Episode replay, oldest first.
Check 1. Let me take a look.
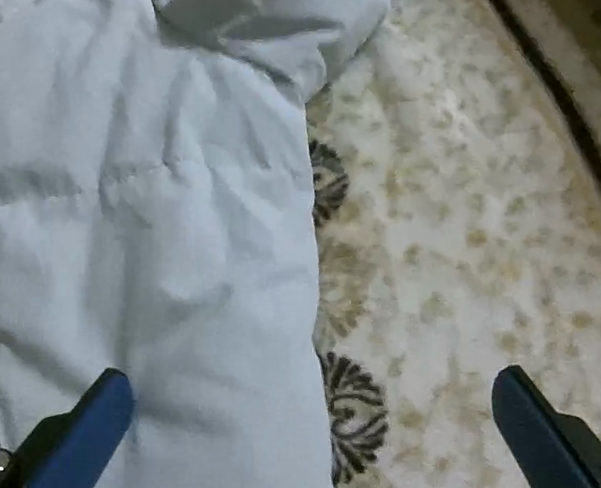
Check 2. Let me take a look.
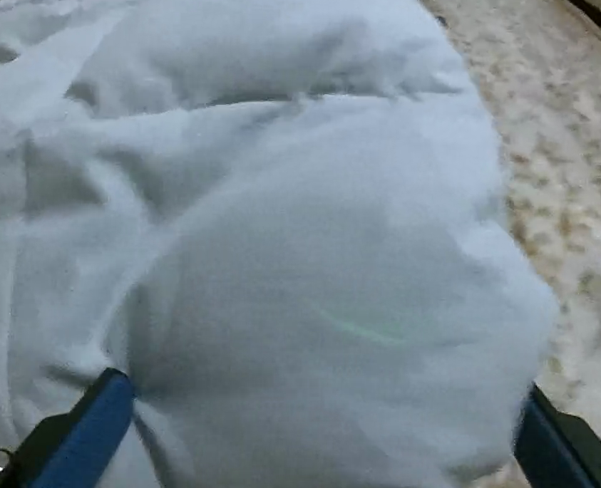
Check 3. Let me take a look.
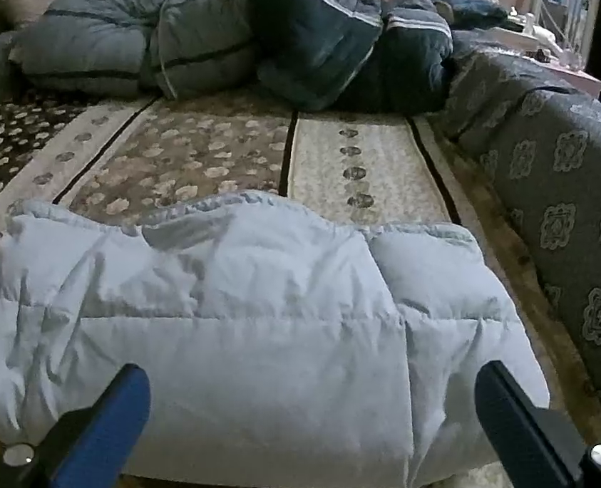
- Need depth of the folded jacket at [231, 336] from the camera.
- 335 millimetres.
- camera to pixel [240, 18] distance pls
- 1112 millimetres.
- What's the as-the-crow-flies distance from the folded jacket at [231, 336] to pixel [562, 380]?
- 382 millimetres.
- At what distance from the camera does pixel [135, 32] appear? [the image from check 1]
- 174 millimetres.
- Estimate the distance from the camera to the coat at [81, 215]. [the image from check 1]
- 140 millimetres.
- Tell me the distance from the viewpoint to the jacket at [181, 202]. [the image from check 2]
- 111 millimetres.
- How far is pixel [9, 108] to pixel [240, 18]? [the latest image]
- 785 millimetres.
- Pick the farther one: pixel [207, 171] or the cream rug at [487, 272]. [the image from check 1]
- The cream rug at [487, 272].
